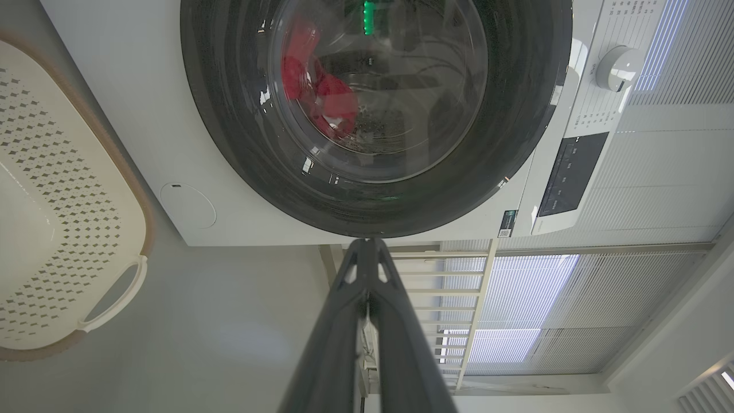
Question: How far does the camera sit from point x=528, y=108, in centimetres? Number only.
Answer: 35.4

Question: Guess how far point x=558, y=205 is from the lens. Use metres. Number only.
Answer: 0.496

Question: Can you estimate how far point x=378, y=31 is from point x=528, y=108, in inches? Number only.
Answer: 9.5

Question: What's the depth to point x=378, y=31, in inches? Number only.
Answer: 16.6

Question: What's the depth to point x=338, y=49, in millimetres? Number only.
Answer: 450

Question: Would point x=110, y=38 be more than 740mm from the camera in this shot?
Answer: no

